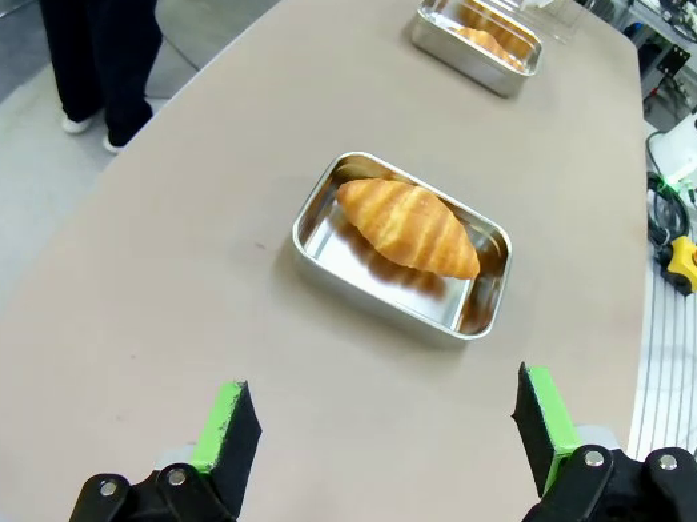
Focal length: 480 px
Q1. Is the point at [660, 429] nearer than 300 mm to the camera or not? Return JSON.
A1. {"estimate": false}

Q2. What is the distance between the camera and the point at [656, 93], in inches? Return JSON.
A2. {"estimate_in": 89.5}

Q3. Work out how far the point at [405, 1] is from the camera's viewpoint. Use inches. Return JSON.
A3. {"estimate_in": 26.5}

